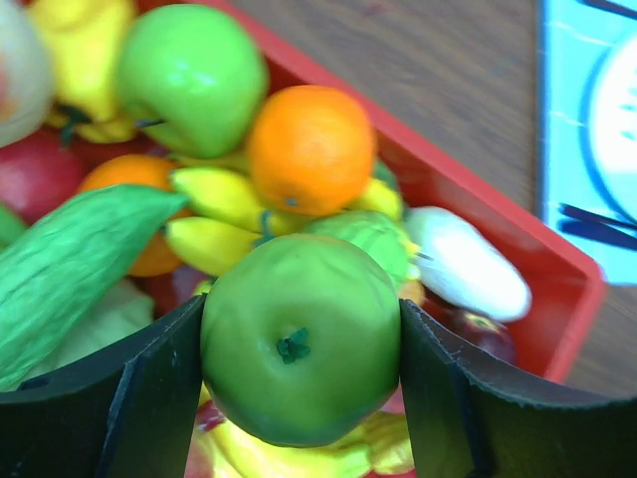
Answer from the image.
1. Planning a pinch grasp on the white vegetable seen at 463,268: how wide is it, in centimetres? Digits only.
5.4
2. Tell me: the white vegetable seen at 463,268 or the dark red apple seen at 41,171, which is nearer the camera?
dark red apple
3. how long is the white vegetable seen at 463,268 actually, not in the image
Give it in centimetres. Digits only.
12.0
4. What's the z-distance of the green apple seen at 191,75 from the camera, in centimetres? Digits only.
18.6
